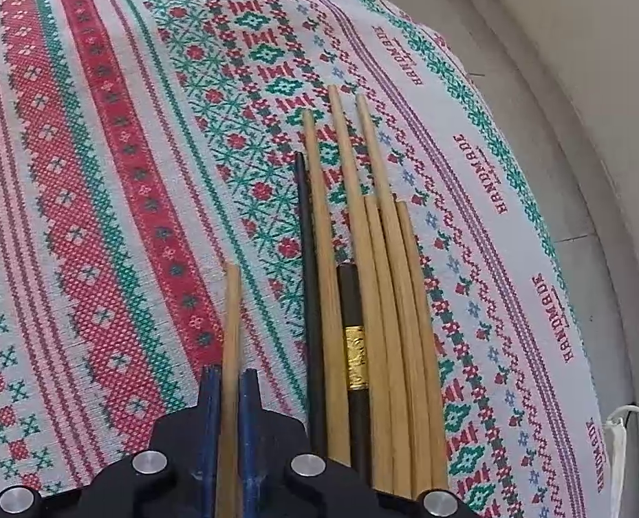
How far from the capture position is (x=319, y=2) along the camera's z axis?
7.25 inches

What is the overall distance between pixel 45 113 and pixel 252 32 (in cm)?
9.1

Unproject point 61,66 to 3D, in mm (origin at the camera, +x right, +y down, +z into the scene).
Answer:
(-95, -77, 129)

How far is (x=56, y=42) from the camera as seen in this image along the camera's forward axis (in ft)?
0.427

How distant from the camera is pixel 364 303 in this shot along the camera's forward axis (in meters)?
0.138

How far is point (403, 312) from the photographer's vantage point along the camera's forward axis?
0.141 m

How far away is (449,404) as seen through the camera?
5.49 inches

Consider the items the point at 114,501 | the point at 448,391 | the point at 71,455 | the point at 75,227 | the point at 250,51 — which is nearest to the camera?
the point at 114,501

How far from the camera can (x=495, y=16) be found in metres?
0.665

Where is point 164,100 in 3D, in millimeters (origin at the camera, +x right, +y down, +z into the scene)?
(-55, -60, 141)

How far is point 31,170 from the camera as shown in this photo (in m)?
0.120

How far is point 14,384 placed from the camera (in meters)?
0.098

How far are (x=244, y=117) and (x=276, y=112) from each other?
13 millimetres

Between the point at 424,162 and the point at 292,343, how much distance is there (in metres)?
0.094

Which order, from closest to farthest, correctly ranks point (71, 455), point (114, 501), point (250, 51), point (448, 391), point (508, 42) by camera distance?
1. point (114, 501)
2. point (71, 455)
3. point (448, 391)
4. point (250, 51)
5. point (508, 42)

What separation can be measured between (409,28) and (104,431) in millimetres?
235

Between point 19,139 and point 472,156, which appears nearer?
point 19,139

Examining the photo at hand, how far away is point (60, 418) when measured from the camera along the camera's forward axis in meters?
0.099

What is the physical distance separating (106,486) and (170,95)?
0.132 m

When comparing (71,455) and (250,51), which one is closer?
(71,455)

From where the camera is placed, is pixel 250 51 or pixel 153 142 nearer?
pixel 153 142

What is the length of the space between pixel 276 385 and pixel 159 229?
0.201ft

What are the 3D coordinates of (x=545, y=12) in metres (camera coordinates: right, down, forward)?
(0.396, -0.400, 0.542)
